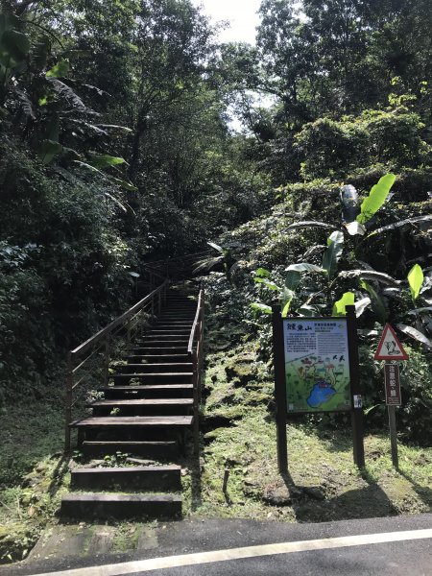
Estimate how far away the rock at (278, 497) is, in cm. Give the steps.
Edges: (262, 498), (291, 498)
Actual size: about 28.4 cm
Size in the image = 291 - 262 = 29 px
Focal length: about 450 px
Distance = focal length * actual size / size in the image = 450 * 28.4 / 29 = 440.7 cm
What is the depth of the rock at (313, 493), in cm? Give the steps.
Edges: (302, 490), (325, 490)
Actual size: about 22.2 cm
Size in the image = 325 - 302 = 23 px
Distance = focal length * actual size / size in the image = 450 * 22.2 / 23 = 434.3 cm
